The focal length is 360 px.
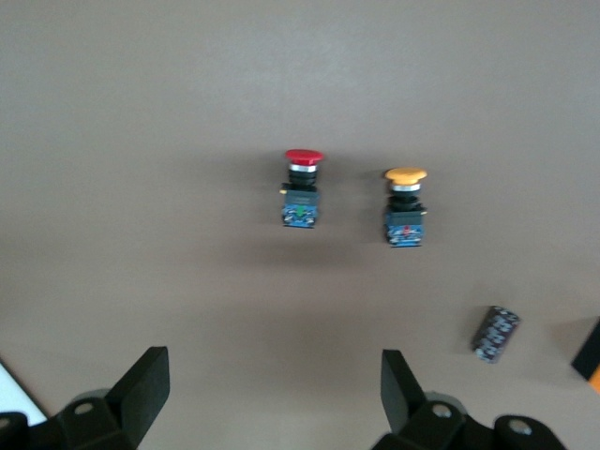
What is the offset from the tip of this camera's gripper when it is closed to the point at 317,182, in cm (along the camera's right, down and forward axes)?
(2.7, -10.8, 23.1)

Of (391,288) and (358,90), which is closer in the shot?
(358,90)

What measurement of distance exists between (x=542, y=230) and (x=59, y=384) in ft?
2.089

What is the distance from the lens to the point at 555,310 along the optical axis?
0.433 metres

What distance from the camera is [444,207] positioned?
400mm

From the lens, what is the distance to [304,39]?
35.4 cm

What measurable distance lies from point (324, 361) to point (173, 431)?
240 mm

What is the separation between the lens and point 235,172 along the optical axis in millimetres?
394

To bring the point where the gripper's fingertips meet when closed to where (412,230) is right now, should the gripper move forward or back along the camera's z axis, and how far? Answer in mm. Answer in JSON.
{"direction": "forward", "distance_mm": 215}

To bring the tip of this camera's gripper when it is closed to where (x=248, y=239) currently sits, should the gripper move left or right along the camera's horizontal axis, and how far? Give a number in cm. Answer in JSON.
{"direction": "left", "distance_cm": 5.0}

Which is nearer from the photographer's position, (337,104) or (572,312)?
(337,104)

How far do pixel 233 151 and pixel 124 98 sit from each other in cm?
12.4

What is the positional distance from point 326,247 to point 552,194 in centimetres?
25.3

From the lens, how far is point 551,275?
420 mm

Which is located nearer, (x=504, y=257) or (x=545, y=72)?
(x=545, y=72)

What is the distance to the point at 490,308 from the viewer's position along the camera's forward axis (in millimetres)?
433

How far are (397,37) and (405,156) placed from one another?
0.115 meters

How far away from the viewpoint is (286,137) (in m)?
0.382

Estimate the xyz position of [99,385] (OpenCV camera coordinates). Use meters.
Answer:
(-0.271, 0.214, 0.482)

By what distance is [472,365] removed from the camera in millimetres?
458

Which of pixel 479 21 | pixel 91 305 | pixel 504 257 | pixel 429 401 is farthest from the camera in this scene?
pixel 91 305

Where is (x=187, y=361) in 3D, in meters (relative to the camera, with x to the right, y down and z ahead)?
(-0.148, 0.174, 0.466)

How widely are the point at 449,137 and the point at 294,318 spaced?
271 millimetres

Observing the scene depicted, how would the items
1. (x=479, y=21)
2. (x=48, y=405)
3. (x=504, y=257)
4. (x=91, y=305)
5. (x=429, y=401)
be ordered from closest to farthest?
(x=429, y=401), (x=479, y=21), (x=504, y=257), (x=91, y=305), (x=48, y=405)

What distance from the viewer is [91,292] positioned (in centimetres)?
44.1

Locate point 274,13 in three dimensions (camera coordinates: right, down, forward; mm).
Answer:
(-27, -206, 348)

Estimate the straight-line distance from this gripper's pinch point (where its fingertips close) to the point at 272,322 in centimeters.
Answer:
29.0
